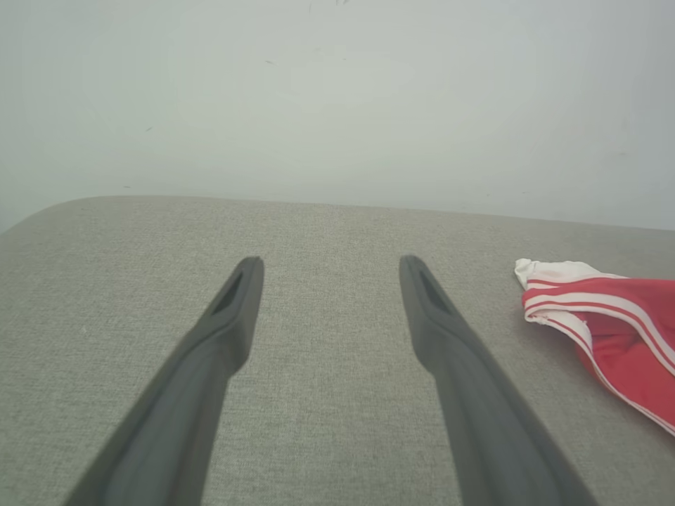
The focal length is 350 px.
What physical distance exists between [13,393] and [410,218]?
1.342 feet

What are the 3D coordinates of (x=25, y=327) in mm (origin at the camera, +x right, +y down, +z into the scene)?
(-238, 57, 259)

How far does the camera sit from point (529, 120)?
1.885 ft

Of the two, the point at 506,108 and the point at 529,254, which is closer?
the point at 529,254

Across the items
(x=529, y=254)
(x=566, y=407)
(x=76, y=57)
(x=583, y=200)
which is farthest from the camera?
(x=583, y=200)

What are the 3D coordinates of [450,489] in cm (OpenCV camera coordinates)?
(6.2, 13.1, 18.9)

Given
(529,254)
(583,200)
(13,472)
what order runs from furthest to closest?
(583,200)
(529,254)
(13,472)

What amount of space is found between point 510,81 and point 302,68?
0.338 m

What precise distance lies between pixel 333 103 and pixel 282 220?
0.823 ft

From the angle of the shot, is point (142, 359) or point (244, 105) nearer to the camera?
point (142, 359)

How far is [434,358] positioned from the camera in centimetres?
7.8

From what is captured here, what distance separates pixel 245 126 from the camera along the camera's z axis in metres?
0.577

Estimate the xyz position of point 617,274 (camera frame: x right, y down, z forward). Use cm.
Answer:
(30.8, 2.4, 36.6)

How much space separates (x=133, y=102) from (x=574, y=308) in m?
0.661

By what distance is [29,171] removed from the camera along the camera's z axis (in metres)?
0.616

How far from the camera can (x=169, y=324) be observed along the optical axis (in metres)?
0.266

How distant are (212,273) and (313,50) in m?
0.392

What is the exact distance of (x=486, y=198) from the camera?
65.2cm

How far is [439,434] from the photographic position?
0.692ft

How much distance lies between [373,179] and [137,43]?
43.2cm

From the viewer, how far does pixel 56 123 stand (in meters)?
0.570

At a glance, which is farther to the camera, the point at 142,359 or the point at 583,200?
the point at 583,200

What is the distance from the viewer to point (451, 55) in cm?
52.2
